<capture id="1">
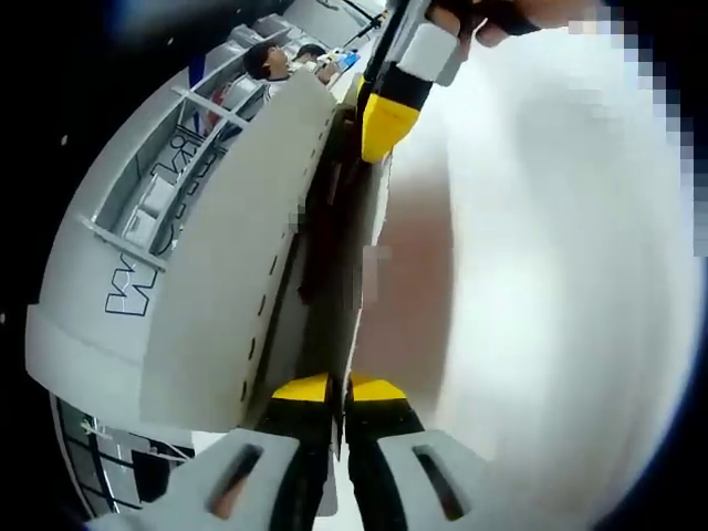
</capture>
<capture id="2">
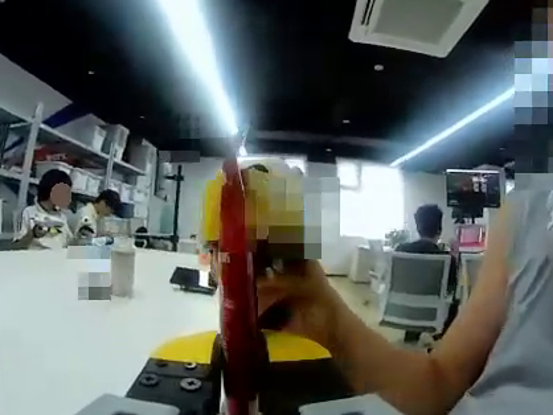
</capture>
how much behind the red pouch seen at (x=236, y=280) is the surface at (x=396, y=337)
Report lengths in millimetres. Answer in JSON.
{"answer_mm": 1982}
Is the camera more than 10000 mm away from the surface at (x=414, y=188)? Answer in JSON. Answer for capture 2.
{"answer": false}
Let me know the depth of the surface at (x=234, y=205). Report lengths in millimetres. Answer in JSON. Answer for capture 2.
{"answer_mm": 104}
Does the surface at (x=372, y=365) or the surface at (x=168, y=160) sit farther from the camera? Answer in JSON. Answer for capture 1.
{"answer": "surface at (x=168, y=160)"}
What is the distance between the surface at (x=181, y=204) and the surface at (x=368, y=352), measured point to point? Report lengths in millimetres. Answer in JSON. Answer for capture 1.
{"answer_mm": 2597}
